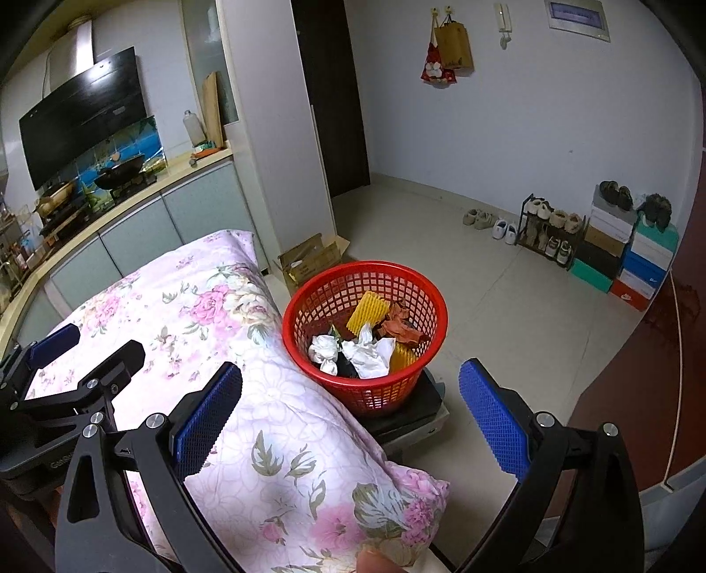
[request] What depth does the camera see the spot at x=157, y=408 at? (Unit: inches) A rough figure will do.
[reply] 9 inches
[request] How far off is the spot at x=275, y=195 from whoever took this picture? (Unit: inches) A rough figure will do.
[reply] 43 inches
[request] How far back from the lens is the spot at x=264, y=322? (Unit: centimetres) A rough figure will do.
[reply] 33 centimetres
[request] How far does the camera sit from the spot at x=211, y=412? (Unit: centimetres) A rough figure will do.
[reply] 8 centimetres
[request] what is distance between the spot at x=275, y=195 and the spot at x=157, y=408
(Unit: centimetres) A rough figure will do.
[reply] 101 centimetres
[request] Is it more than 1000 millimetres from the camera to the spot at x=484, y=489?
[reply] no
